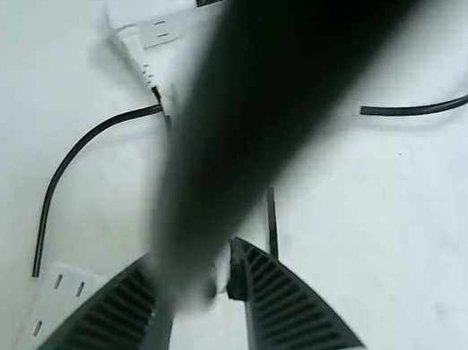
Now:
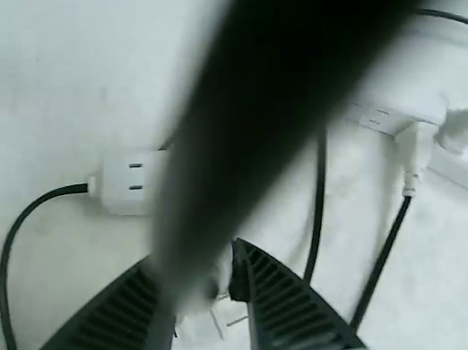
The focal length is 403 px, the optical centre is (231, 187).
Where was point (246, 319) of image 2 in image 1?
hidden
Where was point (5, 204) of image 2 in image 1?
out of view
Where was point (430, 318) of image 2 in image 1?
[329, 264]
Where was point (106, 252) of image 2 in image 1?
[1, 329]
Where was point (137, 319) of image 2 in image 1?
on the gripper
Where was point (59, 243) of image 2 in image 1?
out of view
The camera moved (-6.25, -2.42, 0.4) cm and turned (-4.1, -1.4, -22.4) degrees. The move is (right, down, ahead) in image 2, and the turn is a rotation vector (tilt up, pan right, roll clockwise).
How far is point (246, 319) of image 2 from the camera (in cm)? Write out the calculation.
Same point in image 1: hidden, so can't triangulate
Estimated depth ≈ 20.1 cm
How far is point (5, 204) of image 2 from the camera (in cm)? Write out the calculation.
Same point in image 1: out of view, so can't triangulate
Estimated depth ≈ 20.8 cm
